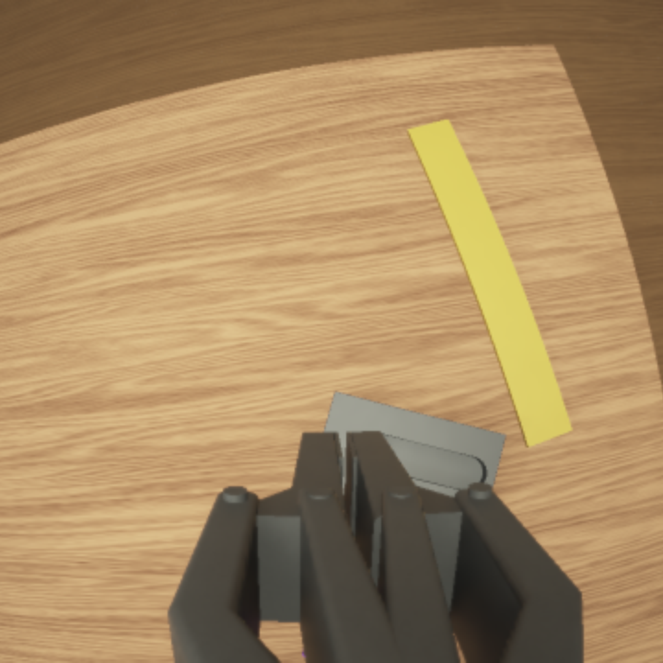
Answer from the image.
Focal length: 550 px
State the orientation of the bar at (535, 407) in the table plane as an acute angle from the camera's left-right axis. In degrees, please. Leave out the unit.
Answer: 73
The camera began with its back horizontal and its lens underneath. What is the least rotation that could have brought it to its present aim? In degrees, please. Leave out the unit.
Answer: 12
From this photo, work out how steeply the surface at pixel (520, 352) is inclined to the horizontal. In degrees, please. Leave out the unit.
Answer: 0
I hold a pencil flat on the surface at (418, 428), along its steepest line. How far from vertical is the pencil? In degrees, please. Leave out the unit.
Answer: 90
